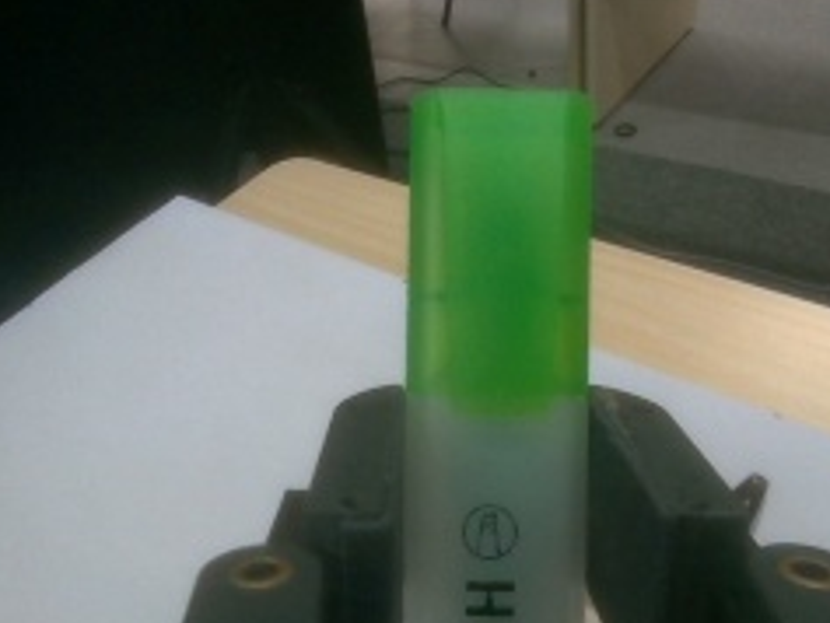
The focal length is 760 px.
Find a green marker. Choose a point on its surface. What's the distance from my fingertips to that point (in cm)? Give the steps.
Where the fingertips would meet: pixel (486, 439), depth ≈ 11.2 cm
Green marker: pixel (502, 141), depth ≈ 7.8 cm
Forward = object depth - fingertip depth = 7.8 - 11.2 = -3.4 cm
Right of the fingertips ≈ -0.1 cm
Down from the fingertips ≈ -3.3 cm
Straight-line distance = √(forward² + right² + down²) = √((-3.4)² + (-0.1)² + (-3.3)²) = 4.7 cm
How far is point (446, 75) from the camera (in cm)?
205.2
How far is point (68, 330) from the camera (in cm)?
43.6
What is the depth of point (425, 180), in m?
0.081
